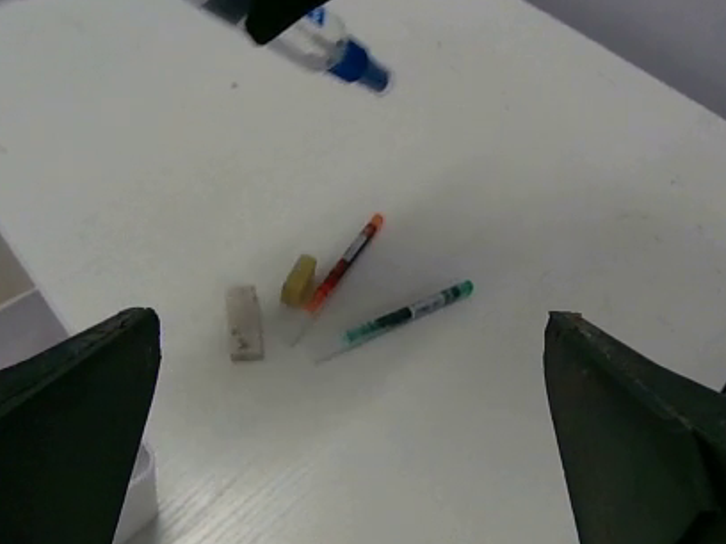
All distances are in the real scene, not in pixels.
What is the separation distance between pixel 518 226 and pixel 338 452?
10.13 inches

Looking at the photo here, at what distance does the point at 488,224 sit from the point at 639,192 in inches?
6.57

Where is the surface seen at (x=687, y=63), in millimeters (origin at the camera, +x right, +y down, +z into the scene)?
(372, -239, 782)

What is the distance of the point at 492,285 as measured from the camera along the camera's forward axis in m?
0.546

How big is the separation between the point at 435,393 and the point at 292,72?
0.352 meters

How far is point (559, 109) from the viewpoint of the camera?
703mm

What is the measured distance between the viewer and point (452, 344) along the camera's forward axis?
1.663 feet

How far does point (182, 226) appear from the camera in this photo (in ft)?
1.738

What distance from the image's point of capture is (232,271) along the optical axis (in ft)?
1.684

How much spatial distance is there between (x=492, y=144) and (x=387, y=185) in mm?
124

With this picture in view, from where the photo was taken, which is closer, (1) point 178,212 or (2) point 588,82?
(1) point 178,212

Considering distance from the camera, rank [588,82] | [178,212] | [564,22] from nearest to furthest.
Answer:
1. [178,212]
2. [588,82]
3. [564,22]

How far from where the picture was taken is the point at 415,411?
46.9 centimetres

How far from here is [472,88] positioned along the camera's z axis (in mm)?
699

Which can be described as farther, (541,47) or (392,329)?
(541,47)

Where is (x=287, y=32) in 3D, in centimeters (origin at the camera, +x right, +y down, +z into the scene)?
(-3.6, -11.4, 32.9)

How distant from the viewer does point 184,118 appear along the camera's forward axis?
602mm

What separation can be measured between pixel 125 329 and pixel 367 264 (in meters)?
0.408

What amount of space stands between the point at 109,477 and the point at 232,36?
2.053 feet

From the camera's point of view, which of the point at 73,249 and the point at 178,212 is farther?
the point at 178,212

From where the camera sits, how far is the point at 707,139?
0.716 m

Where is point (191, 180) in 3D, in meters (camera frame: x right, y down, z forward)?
(-0.137, -0.074, 0.559)

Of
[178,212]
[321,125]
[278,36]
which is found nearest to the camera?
[278,36]
